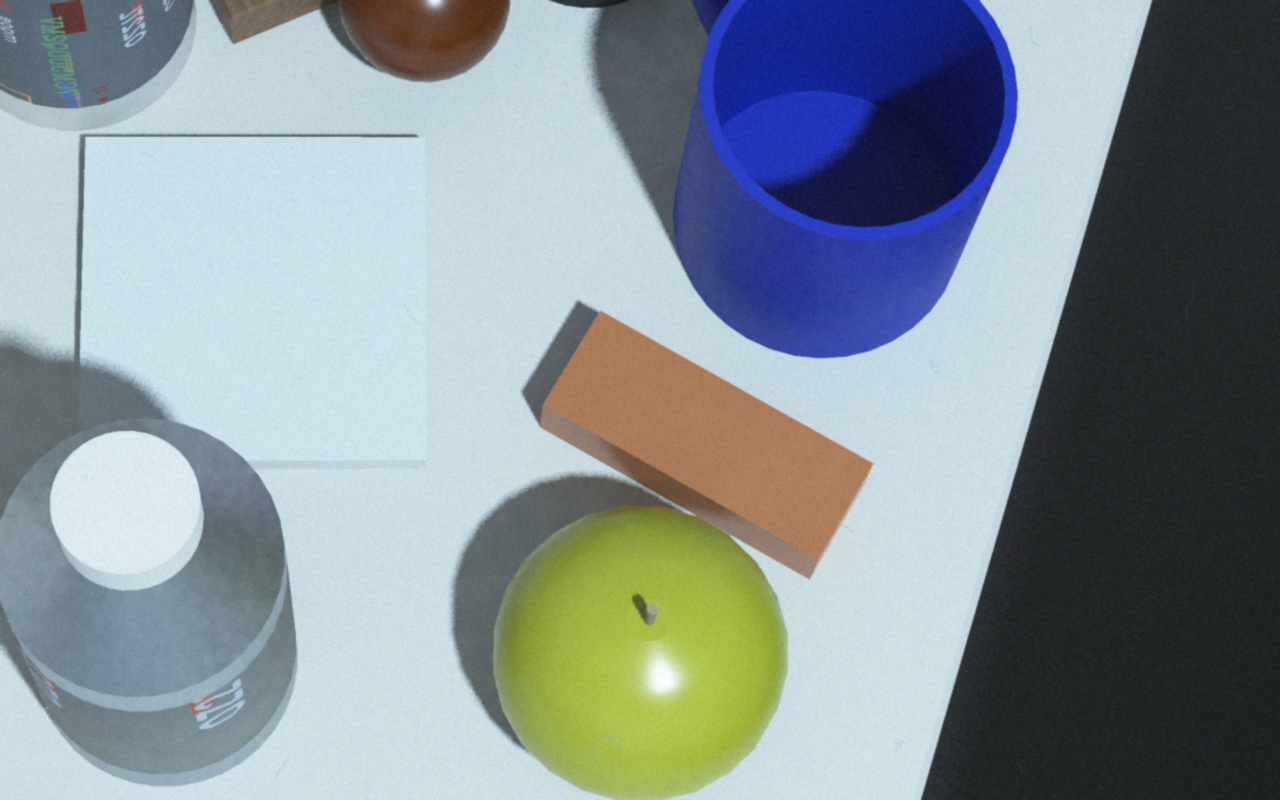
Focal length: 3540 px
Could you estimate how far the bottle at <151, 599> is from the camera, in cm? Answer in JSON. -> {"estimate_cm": 72.8}
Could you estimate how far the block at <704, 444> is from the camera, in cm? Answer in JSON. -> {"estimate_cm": 84.9}
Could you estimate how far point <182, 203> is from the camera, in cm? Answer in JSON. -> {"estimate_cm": 87.2}
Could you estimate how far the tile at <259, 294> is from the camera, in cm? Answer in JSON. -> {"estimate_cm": 86.6}
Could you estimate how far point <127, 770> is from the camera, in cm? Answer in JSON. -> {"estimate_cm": 82.1}
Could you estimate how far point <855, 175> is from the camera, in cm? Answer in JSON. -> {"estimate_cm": 88.9}
